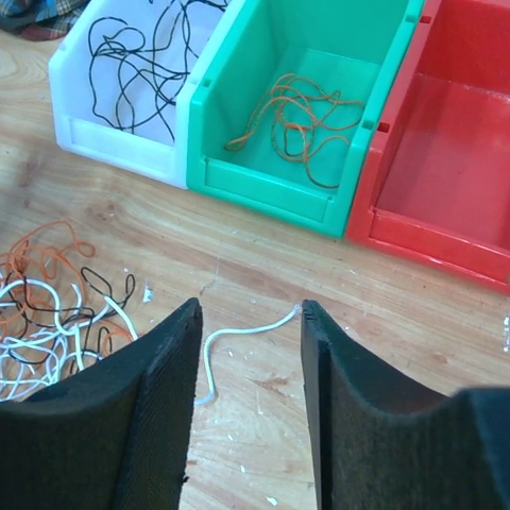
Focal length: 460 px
Q1. For someone standing behind the camera and looking the same way, is the white bin at (135,140) to their left or right?
A1. left

Q2. If the robot turned its wrist camera as little as possible so that the white bin at (135,140) just slipped out of view, would it turn right or left?
A2. right

Q3. In a vertically flipped version of this photo, is the plaid cloth at (38,20) on the left or right?
A3. left

Q4. Which half of the frame is the worse place to drop a tool that must not touch the part of the plaid cloth at (38,20), left or right?
A4. left

